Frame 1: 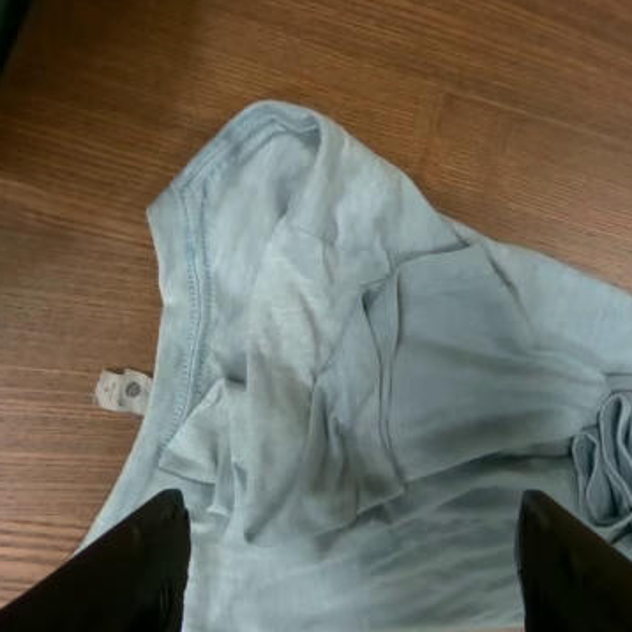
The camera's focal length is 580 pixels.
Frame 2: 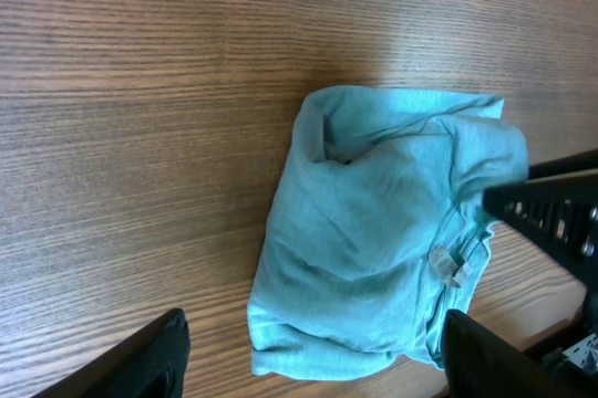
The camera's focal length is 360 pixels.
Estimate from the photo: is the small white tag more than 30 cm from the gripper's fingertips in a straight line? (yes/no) No.
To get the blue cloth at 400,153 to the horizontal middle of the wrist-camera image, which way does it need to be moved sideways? Left.
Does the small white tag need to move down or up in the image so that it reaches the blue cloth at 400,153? Up.
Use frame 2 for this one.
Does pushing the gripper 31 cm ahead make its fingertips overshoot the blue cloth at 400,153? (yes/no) Yes.
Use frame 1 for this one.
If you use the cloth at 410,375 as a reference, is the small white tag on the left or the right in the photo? Left.
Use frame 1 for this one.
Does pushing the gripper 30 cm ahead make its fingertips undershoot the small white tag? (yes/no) No.
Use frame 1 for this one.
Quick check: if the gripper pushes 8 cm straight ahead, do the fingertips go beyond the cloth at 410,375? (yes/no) No.
